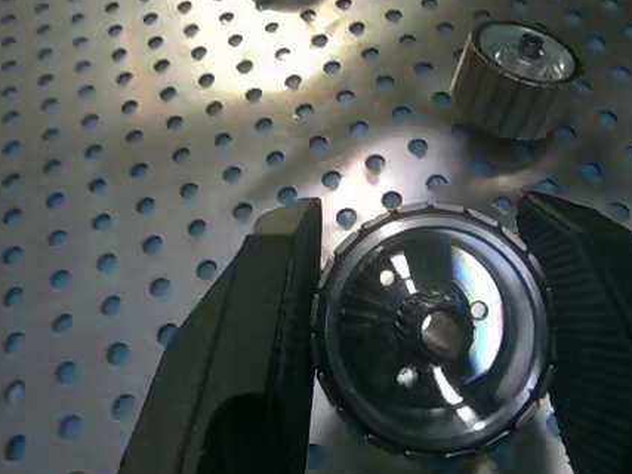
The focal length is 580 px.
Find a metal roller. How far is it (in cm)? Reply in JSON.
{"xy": [515, 73], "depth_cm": 16.8}
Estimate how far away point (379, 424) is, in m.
0.086
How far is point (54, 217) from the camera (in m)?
0.190
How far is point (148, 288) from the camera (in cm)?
17.2
